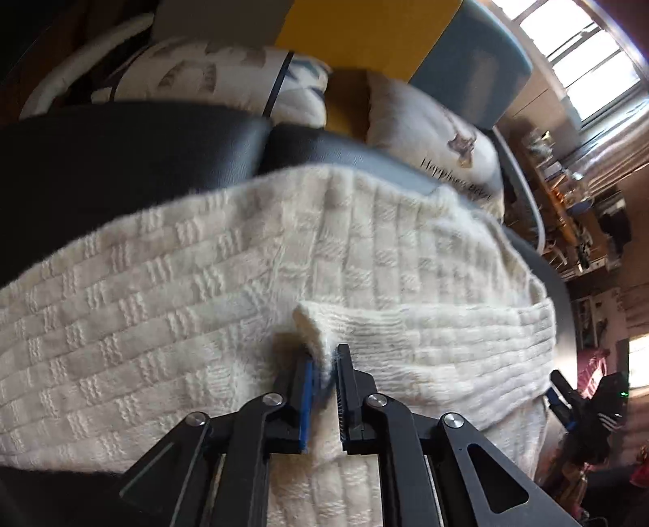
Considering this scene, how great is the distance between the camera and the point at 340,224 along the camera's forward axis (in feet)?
0.539

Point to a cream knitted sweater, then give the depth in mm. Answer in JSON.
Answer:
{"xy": [195, 300], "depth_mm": 119}

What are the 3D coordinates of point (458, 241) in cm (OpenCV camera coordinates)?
(12.8, -4.0, 21.3)

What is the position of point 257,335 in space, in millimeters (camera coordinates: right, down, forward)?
(-35, 28, 125)

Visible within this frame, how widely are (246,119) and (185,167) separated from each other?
0.081 meters

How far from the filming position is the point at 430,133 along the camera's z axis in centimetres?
47.8

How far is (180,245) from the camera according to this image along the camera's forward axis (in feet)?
0.397

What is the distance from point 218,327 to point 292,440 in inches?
2.95

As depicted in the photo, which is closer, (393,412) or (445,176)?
(393,412)

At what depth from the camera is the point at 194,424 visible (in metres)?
0.062

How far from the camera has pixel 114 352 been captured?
9.1 centimetres

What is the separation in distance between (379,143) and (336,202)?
406 millimetres

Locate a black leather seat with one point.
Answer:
(122,162)

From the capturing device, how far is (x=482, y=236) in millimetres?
240

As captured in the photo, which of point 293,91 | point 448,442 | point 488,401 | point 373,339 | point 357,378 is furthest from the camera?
point 293,91

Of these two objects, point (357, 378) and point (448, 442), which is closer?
point (448, 442)

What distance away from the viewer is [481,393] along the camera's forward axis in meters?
0.168

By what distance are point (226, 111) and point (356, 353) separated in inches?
9.11

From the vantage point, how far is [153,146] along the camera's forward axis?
0.466ft
